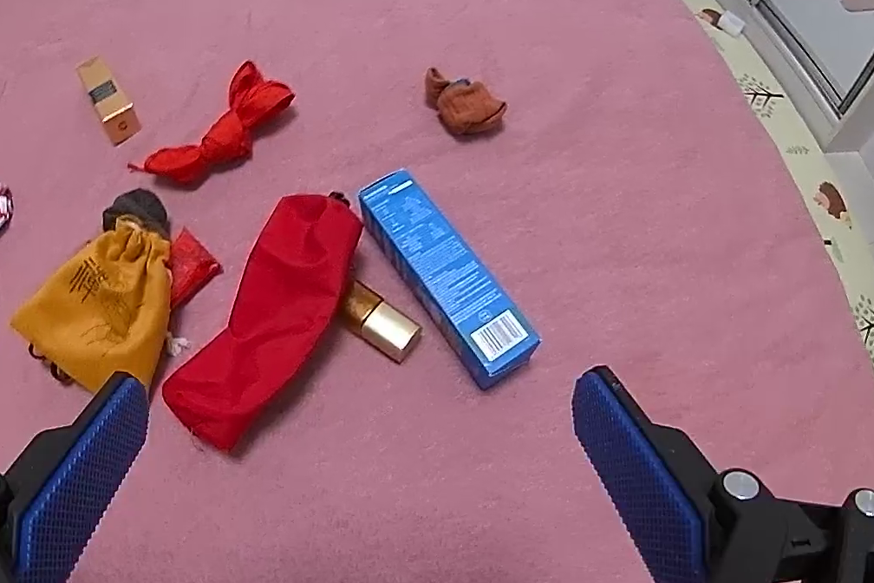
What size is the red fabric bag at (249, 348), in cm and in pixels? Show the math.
Physical size ≈ 19.5 cm
Edge pixels: (195, 434), (343, 202)
Size in the image = √((343 - 195)² + (434 - 202)²) = 275 px
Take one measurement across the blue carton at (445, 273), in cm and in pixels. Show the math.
Physical size ≈ 5.1 cm
Edge pixels: (416, 295), (473, 254)
Size in the image = √((473 - 416)² + (295 - 254)²) = 70 px
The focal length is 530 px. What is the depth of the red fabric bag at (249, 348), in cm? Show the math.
Distance = focal length × physical size / size in the image = 530 × 19.5 / 275 = 37.6 cm
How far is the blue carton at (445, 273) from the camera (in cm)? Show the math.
Distance = focal length × physical size / size in the image = 530 × 5.1 / 70 = 38.6 cm
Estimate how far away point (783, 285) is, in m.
0.397
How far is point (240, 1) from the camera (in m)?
0.642
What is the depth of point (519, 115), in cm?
51.2
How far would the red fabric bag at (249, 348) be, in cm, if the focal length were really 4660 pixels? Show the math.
Distance = focal length × physical size / size in the image = 4660 × 19.5 / 275 = 330.4 cm
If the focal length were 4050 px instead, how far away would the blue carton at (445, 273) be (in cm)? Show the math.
Distance = focal length × physical size / size in the image = 4050 × 5.1 / 70 = 295.1 cm
